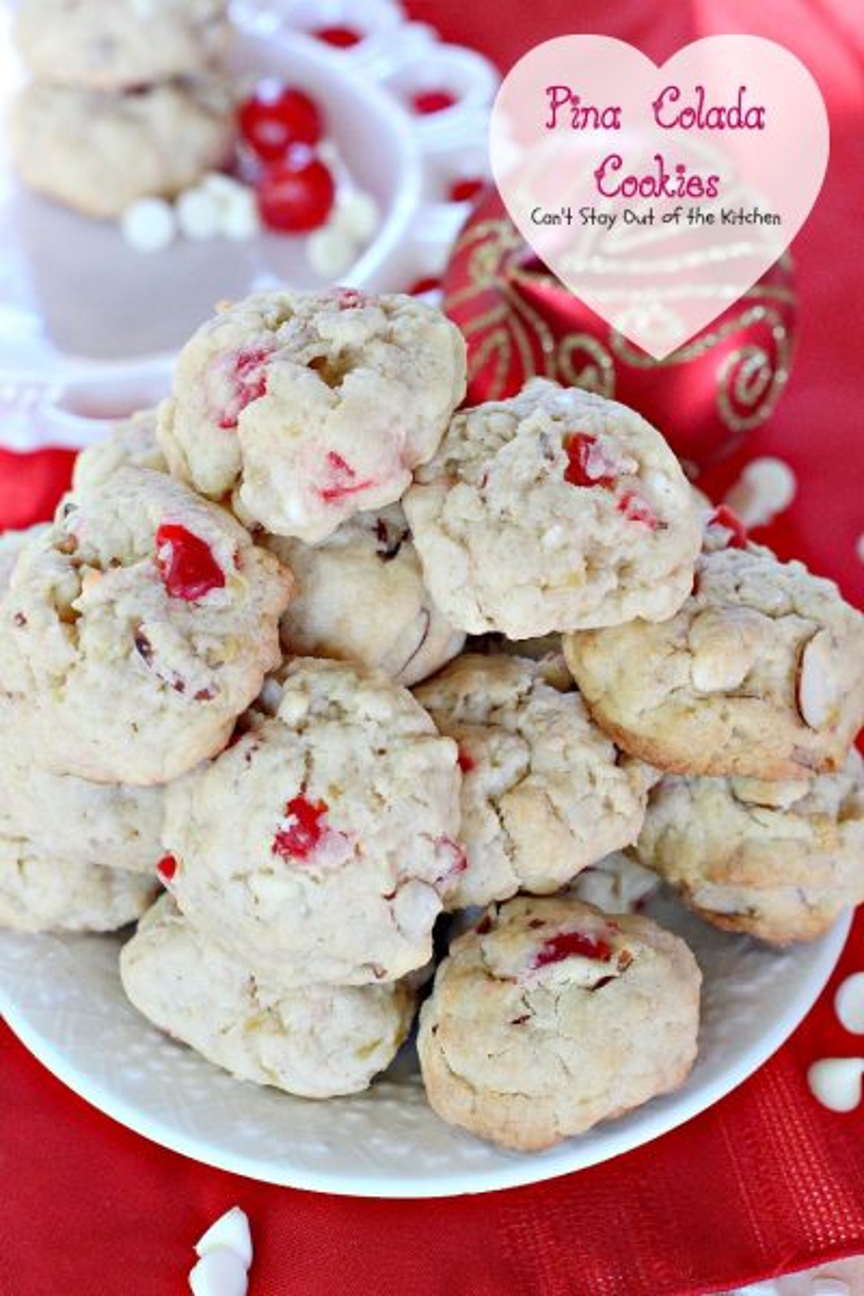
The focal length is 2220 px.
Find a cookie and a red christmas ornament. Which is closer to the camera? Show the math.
Cookie: at (320, 832), depth ≈ 38.4 cm
Red christmas ornament: at (601, 355), depth ≈ 50.2 cm
Depths: 38.4 < 50.2
Answer: cookie
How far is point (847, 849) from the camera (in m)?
0.416
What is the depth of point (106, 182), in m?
0.617
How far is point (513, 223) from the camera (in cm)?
50.8
